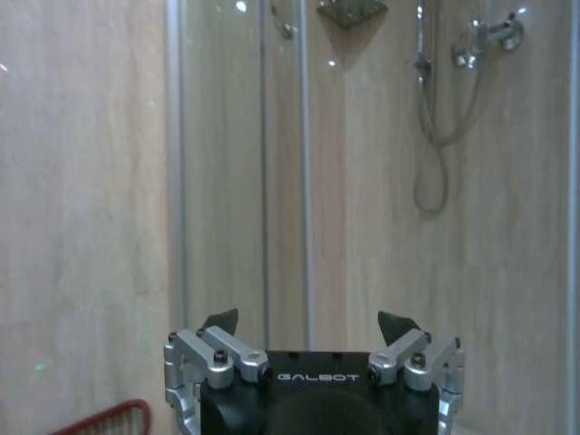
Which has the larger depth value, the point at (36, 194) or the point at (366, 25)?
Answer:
the point at (366, 25)
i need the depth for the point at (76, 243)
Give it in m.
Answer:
0.7 m
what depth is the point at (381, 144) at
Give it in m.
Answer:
1.3 m
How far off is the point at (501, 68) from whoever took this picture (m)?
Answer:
1.0 m
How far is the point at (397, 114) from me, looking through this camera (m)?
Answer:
1.2 m
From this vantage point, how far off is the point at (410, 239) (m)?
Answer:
1.2 m
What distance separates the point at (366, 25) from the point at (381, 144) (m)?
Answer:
0.4 m
